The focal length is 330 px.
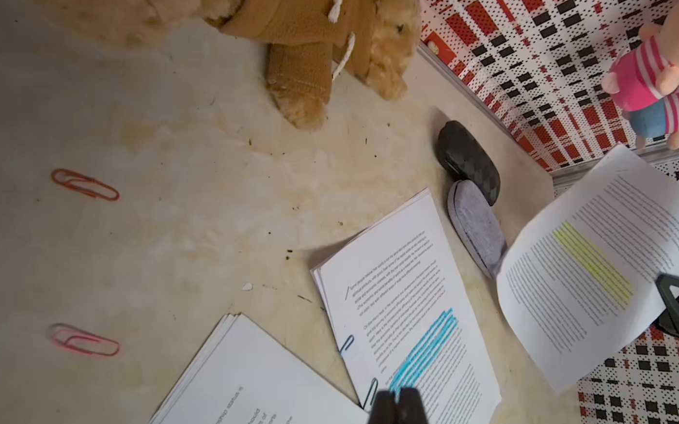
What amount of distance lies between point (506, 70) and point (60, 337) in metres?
0.656

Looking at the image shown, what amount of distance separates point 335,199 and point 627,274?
406 mm

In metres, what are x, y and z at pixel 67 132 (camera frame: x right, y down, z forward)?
(-0.143, -0.040, 0.205)

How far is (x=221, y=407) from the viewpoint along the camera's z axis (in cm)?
22.1

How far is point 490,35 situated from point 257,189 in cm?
45.3

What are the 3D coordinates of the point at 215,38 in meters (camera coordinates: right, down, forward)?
(-0.090, -0.122, 0.269)

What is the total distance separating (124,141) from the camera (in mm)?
220

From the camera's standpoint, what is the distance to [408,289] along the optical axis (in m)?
0.354

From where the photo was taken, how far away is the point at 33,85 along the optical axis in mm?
200

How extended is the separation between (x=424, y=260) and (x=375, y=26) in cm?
23.8

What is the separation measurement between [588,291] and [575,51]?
371 mm

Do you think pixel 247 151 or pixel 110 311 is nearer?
pixel 110 311

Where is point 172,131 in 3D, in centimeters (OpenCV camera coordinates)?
(-10.6, -4.9, 23.7)

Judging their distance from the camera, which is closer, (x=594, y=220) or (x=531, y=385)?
(x=594, y=220)

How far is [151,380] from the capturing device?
8.02 inches

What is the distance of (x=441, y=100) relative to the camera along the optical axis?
0.477m

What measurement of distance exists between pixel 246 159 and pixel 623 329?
1.610ft

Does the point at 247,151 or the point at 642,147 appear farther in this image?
the point at 642,147

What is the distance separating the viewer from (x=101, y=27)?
0.143 m

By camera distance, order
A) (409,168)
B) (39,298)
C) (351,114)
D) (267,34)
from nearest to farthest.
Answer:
(39,298), (267,34), (351,114), (409,168)

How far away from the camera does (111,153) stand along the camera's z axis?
0.215 meters

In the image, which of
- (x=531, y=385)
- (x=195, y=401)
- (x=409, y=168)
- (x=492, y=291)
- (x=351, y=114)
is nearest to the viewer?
(x=195, y=401)

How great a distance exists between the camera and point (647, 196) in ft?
1.265
